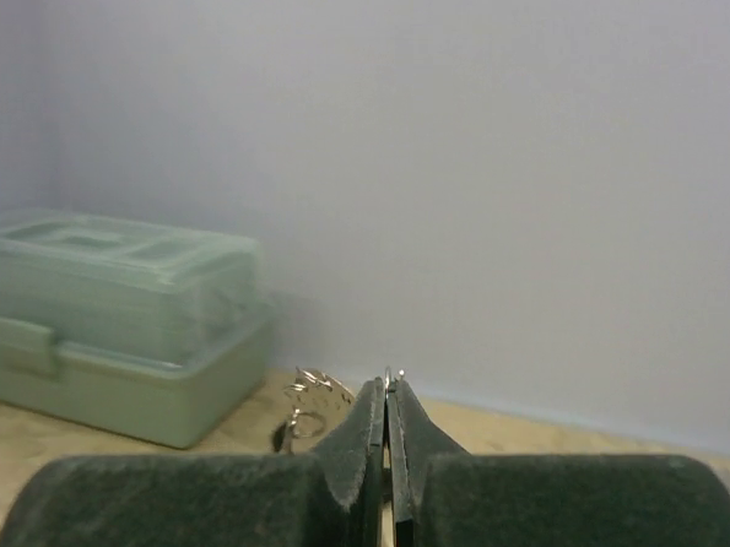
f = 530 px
Question: does point 90,130 sit closer to the lens than point 601,15 does
Answer: Nope.

Question: Along the viewing direction, how far away is point 665,206 (mm)?
Answer: 607 mm.

Question: Check whether the distance from the camera to point 625,206 is below 900 mm.
Answer: Yep.

Question: Is point 144,81 more in the foreground than point 28,379?
Answer: Nope.

